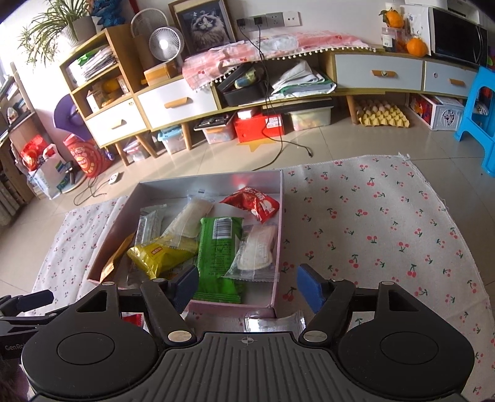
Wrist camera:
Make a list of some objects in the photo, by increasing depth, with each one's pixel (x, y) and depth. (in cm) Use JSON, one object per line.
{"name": "clear plastic snack packet", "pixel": [295, 323], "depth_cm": 21.0}
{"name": "clear plastic snack packet", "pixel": [253, 261], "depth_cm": 22.1}
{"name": "open cardboard box", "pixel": [260, 297], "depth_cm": 24.2}
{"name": "brown snack packet", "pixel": [112, 263], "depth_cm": 24.8}
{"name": "green snack packet", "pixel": [220, 237], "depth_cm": 25.5}
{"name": "yellow snack packet", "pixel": [163, 254], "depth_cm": 25.6}
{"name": "clear plastic snack packet", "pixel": [187, 224], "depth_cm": 28.9}
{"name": "red snack packet", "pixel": [263, 206], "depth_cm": 30.8}
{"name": "white electric fan", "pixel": [166, 44], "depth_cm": 82.5}
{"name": "red box", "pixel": [259, 126], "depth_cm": 103.0}

